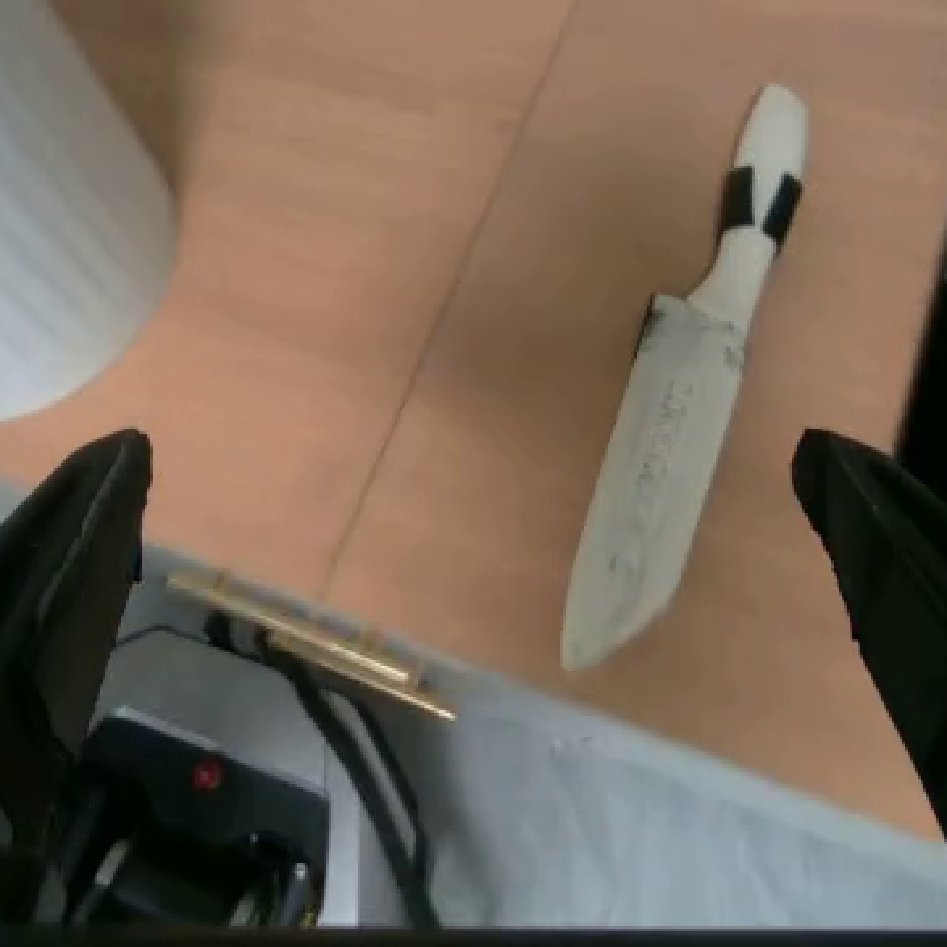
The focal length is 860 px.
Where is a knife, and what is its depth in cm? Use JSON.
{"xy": [690, 356], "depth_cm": 35.9}
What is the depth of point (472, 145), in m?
0.42
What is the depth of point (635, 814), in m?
1.03
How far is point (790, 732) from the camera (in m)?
0.32
